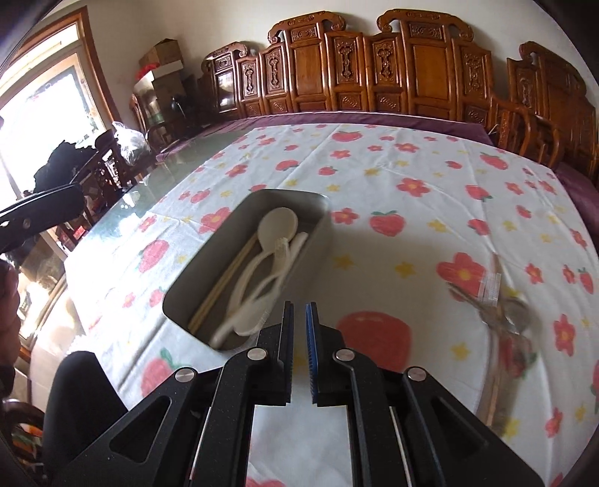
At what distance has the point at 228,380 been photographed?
0.212ft

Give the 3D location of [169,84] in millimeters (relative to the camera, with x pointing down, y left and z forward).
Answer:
(-1415, 1081, 1316)

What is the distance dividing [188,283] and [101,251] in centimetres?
43.4

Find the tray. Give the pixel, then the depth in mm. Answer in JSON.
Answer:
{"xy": [284, 191], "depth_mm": 300}

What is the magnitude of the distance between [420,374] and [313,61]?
4.920 ft

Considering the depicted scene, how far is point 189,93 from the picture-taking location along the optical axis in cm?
152.8

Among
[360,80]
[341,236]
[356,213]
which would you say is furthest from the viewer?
[360,80]

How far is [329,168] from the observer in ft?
1.40

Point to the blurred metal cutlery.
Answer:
(501, 311)

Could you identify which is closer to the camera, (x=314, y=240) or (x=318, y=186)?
(x=314, y=240)

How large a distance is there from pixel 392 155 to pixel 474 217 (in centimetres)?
22.7

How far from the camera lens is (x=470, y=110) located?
742 millimetres

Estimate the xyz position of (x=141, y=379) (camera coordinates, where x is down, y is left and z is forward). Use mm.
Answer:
(155, 191, 202)

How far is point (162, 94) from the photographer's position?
1313 millimetres

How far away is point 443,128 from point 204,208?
1.00 metres

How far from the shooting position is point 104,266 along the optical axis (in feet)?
1.26

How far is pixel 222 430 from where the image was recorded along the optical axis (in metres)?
0.04

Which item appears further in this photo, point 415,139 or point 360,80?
point 360,80

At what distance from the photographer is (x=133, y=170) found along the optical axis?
1.33 meters
